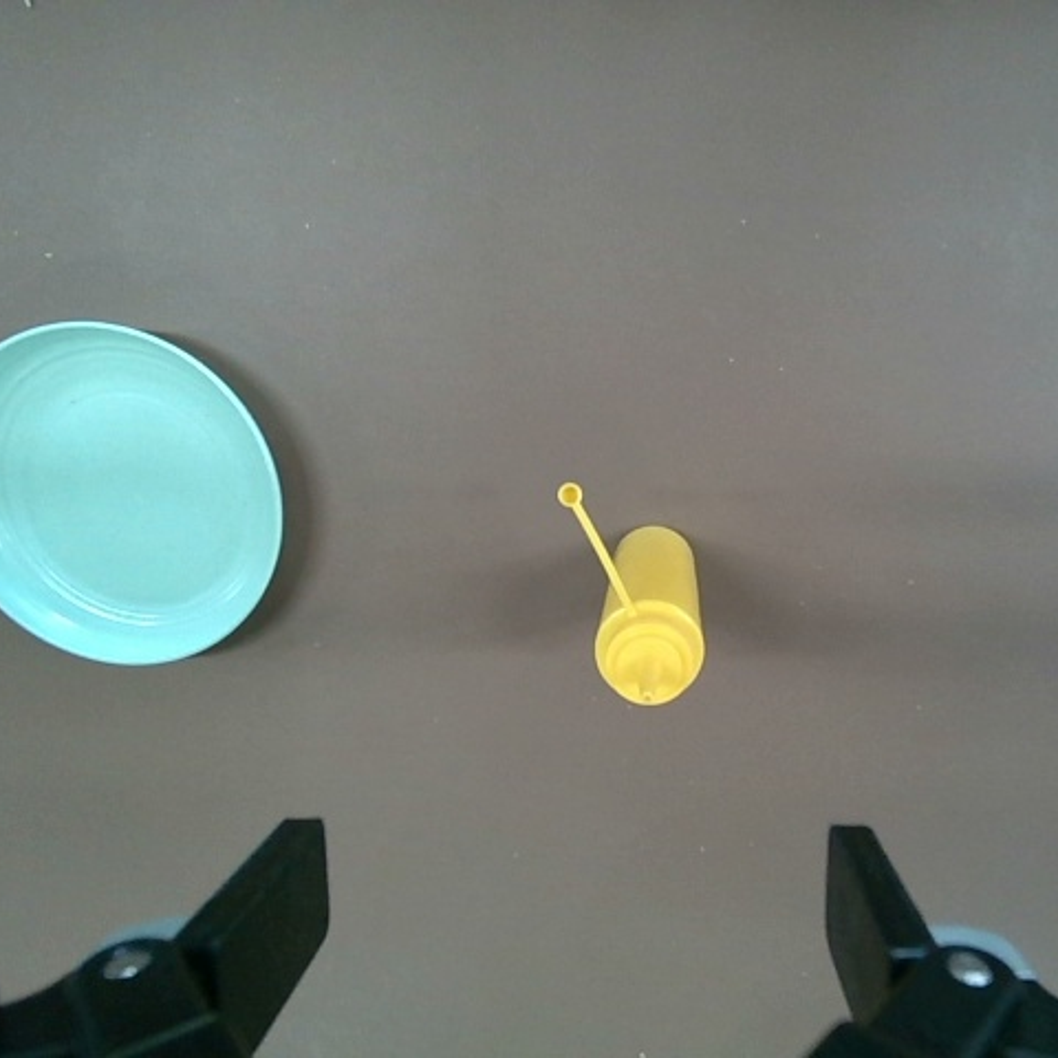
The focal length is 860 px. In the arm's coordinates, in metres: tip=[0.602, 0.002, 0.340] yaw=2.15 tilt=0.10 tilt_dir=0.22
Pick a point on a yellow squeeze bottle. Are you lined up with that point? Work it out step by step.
Yellow squeeze bottle: pixel (651, 629)
Where the gripper would land: (636, 511)
Gap right in the image: about 0.010 m
Gap up in the image: about -0.022 m
Image right, in the arm's axes = (cos(yaw), sin(yaw)) = (cos(2.15), sin(2.15)) = (-0.547, 0.837)
Image up, in the arm's axes = (-sin(yaw), cos(yaw)) = (-0.837, -0.547)
Move = gap right * image right + gap up * image up = 0.010 * (-0.547, 0.837) + (-0.022) * (-0.837, -0.547) = (0.013, 0.020) m
Target = tip + move = (0.602, 0.002) + (0.013, 0.020) = (0.615, 0.022) m
Length of the move = sqrt(0.013^2 + 0.020^2) = 0.024 m
Lined up (within 0.02 m)? 0.024 >= 0.02, so no
